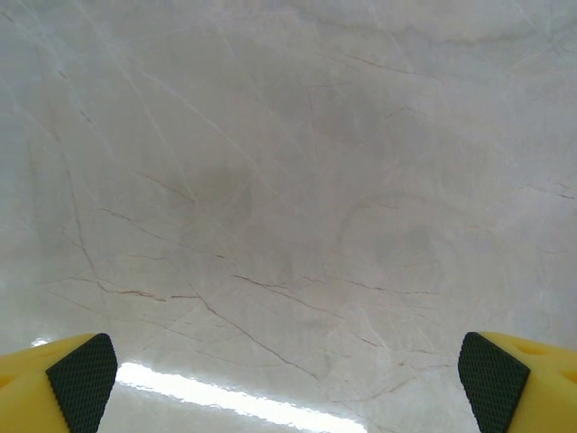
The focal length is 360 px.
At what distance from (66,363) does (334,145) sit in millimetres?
111

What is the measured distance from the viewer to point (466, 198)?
154mm

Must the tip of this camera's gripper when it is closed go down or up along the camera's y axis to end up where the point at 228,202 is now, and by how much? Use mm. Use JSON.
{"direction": "up", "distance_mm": 41}

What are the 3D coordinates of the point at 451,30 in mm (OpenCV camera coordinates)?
(71, -79, 148)

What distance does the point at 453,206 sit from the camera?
0.153 metres

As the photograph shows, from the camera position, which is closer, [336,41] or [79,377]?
[79,377]

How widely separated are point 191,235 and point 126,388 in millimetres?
62

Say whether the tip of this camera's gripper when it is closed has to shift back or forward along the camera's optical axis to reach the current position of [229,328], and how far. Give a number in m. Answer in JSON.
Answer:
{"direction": "forward", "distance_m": 0.045}

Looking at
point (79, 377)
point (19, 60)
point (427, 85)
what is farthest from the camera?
point (427, 85)

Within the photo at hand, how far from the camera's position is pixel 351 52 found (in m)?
0.140

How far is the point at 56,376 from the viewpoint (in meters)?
0.071

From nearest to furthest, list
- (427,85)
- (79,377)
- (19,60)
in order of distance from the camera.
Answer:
(79,377), (19,60), (427,85)

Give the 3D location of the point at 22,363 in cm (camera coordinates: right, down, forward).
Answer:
(-5.4, 3.0, 7.3)

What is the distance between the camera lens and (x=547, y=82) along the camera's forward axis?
15.9 cm

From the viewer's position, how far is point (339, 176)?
14.2 cm

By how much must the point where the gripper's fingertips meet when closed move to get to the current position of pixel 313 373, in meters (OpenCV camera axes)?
(0.012, 0.029, 0.052)

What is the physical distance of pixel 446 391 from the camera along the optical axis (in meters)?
0.158

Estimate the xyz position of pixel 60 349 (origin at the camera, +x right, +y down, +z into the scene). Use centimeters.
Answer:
(-5.0, 3.0, 7.9)

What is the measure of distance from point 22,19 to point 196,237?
0.306 ft

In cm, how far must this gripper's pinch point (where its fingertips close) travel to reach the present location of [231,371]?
5.6

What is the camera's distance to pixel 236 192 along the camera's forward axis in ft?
0.443

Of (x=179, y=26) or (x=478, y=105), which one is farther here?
(x=478, y=105)

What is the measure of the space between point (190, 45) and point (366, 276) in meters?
0.113

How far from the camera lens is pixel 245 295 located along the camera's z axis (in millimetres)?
138

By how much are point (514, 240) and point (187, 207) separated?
0.145 m

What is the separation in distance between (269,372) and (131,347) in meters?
0.054
